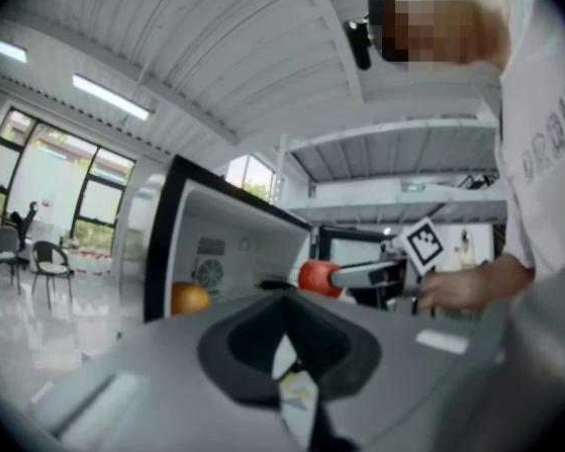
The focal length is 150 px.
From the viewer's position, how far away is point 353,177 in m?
1.27

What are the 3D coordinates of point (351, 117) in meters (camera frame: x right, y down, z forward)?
(0.790, -1.227, 1.412)

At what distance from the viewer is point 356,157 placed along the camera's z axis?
99.0 centimetres

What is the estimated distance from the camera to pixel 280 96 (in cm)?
146.2

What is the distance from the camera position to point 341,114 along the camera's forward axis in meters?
1.45

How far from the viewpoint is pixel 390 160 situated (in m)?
0.93

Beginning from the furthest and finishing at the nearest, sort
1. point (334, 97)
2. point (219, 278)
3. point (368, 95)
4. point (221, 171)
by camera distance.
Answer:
point (221, 171) > point (334, 97) > point (368, 95) > point (219, 278)

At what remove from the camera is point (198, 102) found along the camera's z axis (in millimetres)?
1538

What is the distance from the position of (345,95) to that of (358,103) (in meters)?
0.24

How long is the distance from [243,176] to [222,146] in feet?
6.35

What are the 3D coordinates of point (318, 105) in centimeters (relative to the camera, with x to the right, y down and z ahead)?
(45.4, -148.4, 154.0)

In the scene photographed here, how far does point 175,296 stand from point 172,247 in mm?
96

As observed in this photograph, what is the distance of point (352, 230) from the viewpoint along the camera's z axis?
45.3 cm

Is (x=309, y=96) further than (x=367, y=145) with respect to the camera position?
Yes

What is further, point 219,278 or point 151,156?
point 151,156

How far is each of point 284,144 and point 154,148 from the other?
3.32 meters

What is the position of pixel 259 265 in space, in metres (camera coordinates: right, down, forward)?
(-0.081, 0.138, 0.521)

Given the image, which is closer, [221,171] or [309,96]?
[309,96]

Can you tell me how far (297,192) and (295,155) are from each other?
12.011 feet

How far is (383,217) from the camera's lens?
99.0 centimetres

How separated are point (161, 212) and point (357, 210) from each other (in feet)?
2.84

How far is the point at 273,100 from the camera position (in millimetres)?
1532

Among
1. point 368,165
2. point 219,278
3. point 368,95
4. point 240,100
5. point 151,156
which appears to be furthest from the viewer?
point 151,156
